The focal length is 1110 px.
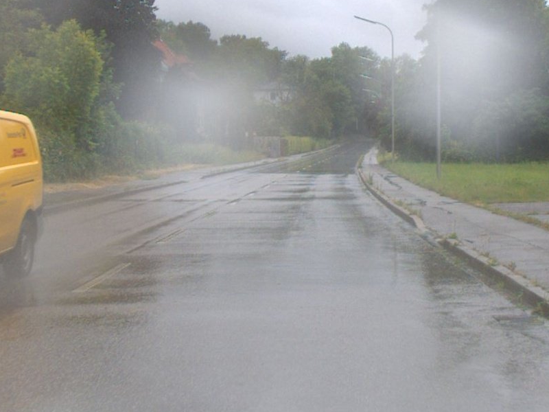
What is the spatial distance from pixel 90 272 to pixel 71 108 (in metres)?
28.4

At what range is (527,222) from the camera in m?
20.2

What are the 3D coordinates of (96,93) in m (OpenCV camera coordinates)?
(-6.61, -4.01, 41.40)

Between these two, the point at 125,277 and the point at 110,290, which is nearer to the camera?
the point at 110,290

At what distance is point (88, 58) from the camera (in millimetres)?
39695

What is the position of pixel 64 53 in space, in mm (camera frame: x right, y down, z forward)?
(-7495, -5170, 39719)

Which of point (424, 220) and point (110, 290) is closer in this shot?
point (110, 290)

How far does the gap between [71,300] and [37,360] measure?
300 cm

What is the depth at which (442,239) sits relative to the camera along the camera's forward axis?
1795cm

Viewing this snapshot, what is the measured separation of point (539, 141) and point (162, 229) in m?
46.8

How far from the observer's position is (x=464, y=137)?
70.9m

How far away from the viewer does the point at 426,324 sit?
977 cm

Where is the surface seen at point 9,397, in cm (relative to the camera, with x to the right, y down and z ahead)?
(-161, 111, 690)

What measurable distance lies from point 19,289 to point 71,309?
1686mm

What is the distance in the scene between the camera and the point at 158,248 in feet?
56.1

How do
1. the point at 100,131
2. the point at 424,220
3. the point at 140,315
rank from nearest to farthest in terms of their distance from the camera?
1. the point at 140,315
2. the point at 424,220
3. the point at 100,131

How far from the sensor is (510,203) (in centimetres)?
2541

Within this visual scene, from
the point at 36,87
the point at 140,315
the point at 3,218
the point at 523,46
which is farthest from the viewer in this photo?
the point at 523,46

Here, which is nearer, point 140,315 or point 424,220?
point 140,315

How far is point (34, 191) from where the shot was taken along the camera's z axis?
13234 mm

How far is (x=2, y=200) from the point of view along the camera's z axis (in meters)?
12.0

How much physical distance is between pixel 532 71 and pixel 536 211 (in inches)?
2115

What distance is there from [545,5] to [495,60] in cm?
524
